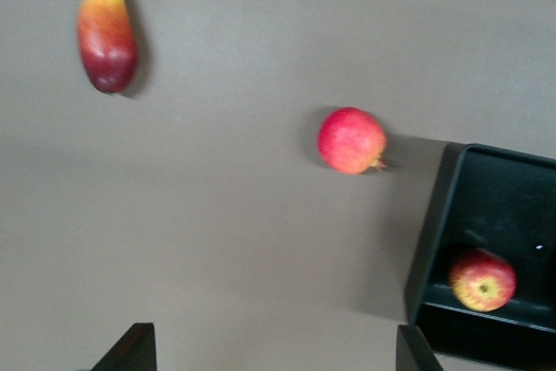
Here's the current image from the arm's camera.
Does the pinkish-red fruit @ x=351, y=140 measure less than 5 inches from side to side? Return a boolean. true
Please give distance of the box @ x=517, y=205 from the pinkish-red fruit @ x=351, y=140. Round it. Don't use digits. ten inches
